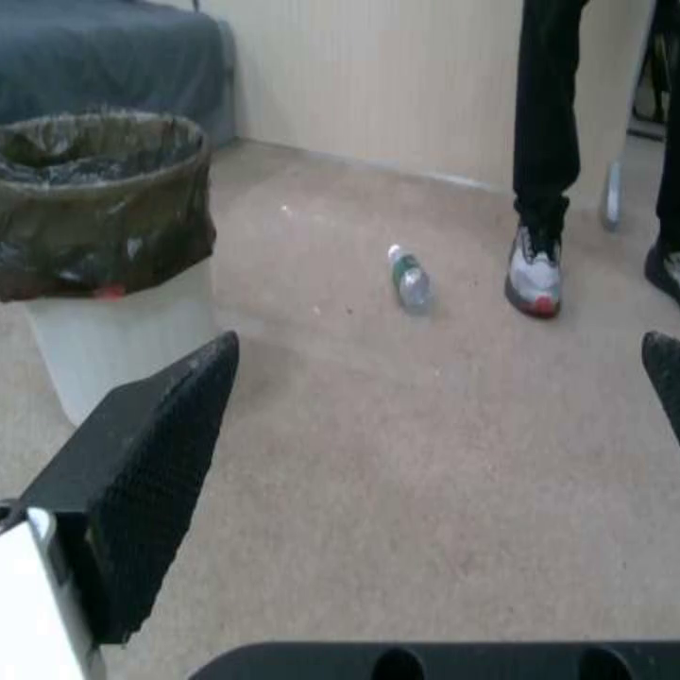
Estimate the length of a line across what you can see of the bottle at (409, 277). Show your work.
Physical span ≈ 14.5 cm
Edge pixels: (396, 244), (424, 311)
Span in the image = √((424 - 396)² + (311 - 244)²) = 73 px
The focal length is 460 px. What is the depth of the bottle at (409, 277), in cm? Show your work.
Distance = focal length × physical span / span in the image = 460 × 14.5 / 73 = 91.4 cm
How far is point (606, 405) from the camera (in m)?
0.719
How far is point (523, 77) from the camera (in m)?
0.892
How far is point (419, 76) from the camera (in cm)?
141.6
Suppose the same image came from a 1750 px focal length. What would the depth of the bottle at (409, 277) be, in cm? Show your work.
Distance = focal length × physical span / span in the image = 1750 × 14.5 / 73 = 347.6 cm
